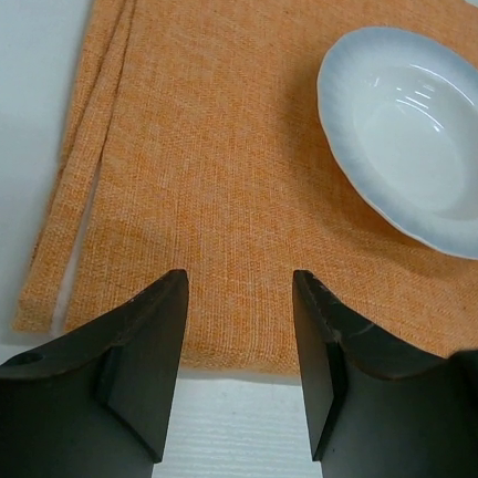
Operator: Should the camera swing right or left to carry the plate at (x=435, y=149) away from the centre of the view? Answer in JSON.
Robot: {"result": "left"}
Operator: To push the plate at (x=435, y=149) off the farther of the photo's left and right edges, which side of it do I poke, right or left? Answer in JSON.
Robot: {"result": "right"}
